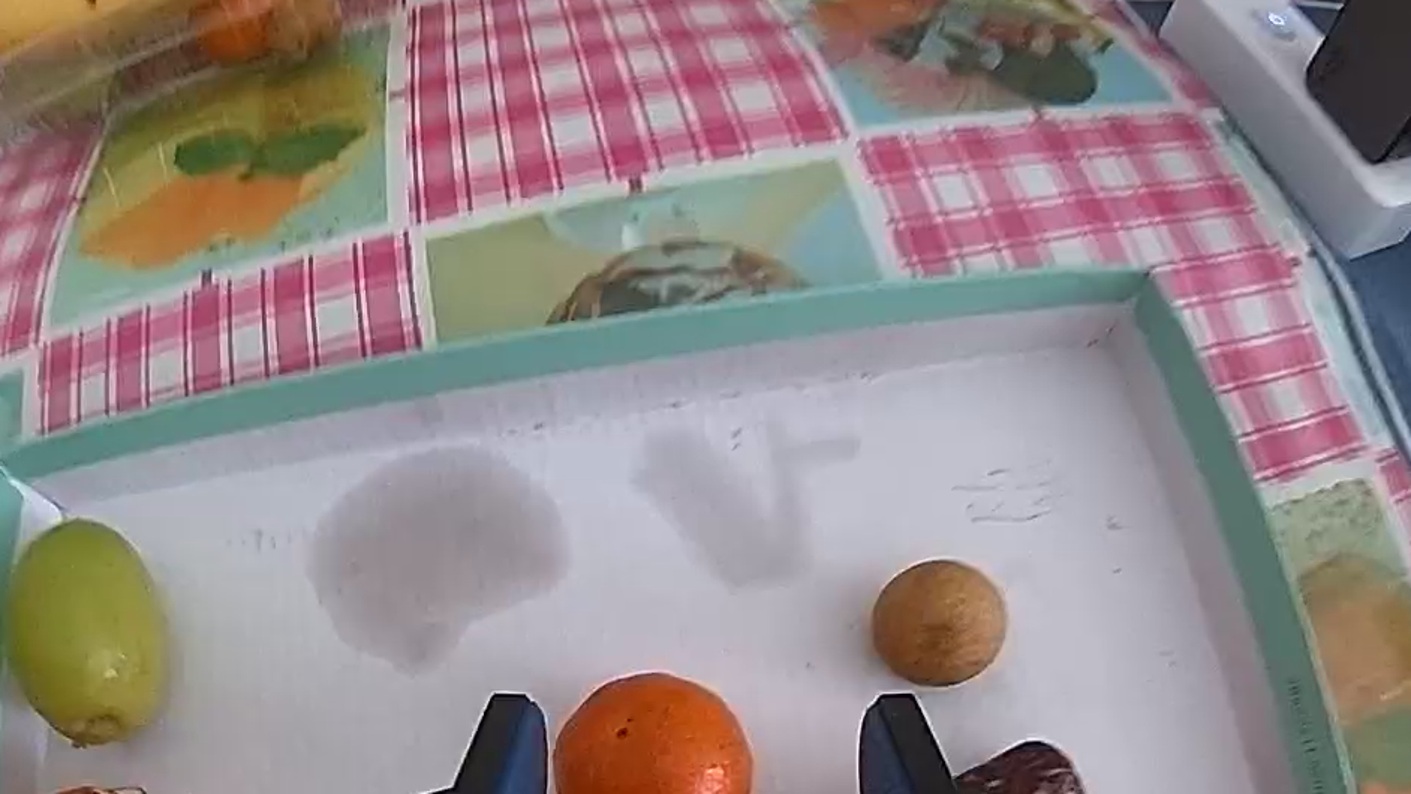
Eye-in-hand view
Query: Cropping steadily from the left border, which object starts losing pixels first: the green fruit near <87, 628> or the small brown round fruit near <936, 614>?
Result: the green fruit
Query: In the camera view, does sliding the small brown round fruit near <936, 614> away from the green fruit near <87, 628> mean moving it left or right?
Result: right
